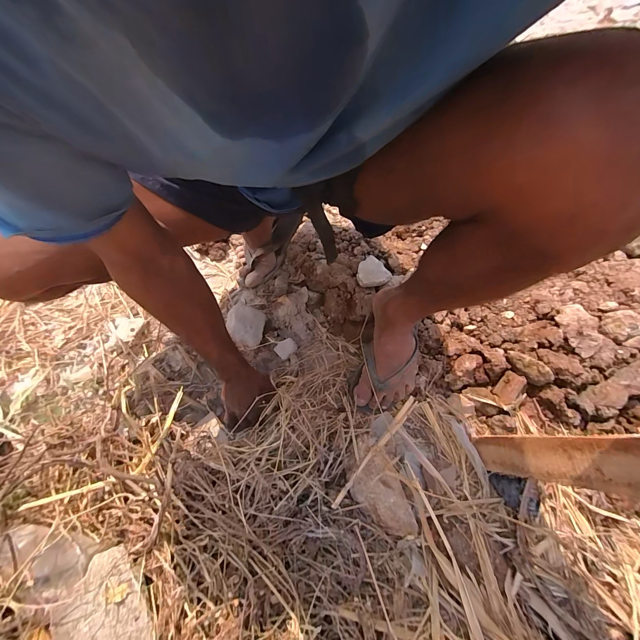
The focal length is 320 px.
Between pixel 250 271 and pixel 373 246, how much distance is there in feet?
0.92

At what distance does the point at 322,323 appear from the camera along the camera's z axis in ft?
2.17

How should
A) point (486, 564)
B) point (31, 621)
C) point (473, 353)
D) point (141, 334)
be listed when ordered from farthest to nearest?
point (141, 334), point (473, 353), point (486, 564), point (31, 621)

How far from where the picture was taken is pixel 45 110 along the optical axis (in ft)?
0.63

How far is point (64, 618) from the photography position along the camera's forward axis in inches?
13.94

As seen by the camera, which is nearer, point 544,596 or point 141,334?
point 544,596

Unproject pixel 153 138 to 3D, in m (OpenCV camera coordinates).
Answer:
(-0.117, -0.127, 0.224)

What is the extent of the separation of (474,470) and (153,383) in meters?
0.62

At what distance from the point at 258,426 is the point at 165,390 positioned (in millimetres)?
225

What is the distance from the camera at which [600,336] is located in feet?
1.88

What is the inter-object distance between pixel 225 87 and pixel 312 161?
134mm

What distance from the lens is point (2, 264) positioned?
0.37 m

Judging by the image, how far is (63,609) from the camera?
1.175 feet

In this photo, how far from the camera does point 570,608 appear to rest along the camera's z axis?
1.535 feet

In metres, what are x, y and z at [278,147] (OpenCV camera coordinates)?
(-0.033, -0.137, 0.253)

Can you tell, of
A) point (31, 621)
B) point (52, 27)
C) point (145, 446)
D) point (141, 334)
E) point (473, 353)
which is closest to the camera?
point (52, 27)

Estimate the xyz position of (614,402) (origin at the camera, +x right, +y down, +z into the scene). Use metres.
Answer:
(0.486, 0.135, 0.525)

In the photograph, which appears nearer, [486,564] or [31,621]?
[31,621]

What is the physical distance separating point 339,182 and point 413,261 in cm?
35.1

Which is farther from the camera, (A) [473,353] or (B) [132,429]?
(A) [473,353]

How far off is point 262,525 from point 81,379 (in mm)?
469

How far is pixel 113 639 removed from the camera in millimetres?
344

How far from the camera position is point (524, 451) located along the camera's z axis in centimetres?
45.1
